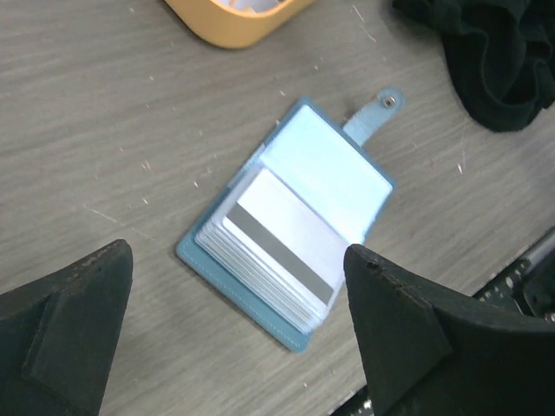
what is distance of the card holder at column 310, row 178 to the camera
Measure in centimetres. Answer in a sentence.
Measured from the camera, the card holder at column 310, row 178 is 27.2 cm away.

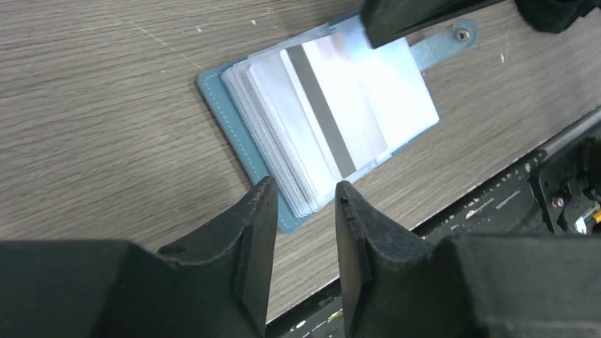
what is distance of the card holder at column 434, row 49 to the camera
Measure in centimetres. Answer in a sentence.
Measured from the camera, the card holder at column 434, row 49 is 26.6 cm away.

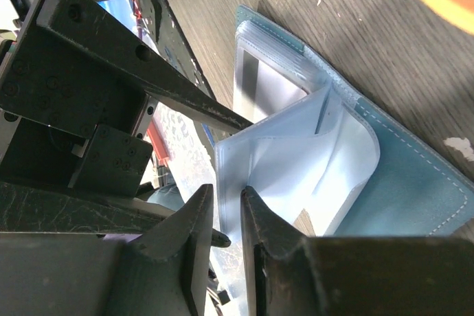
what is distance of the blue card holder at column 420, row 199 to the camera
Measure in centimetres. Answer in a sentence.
Measured from the camera, the blue card holder is 11.3 cm away.

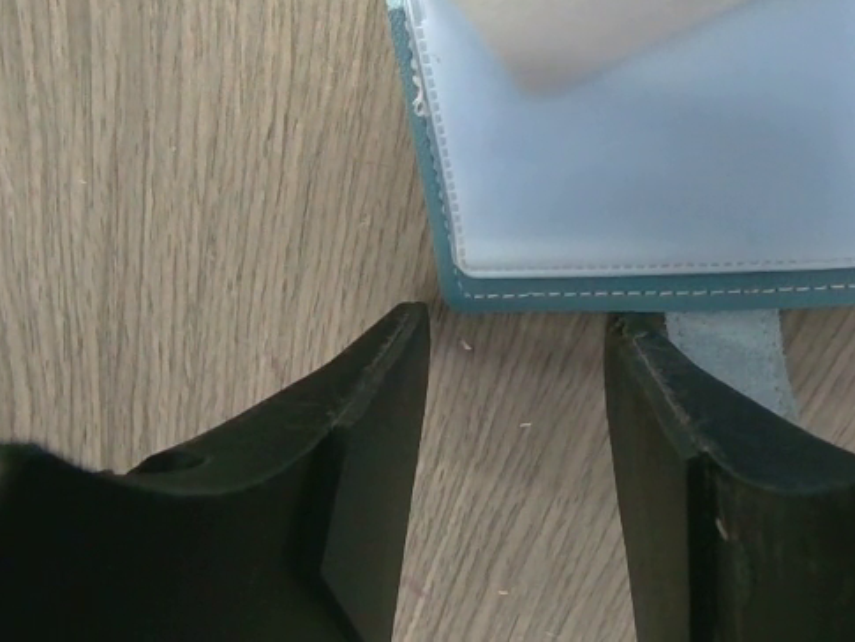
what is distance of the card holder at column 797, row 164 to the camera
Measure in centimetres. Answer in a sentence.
Measured from the camera, the card holder is 12.0 cm away.

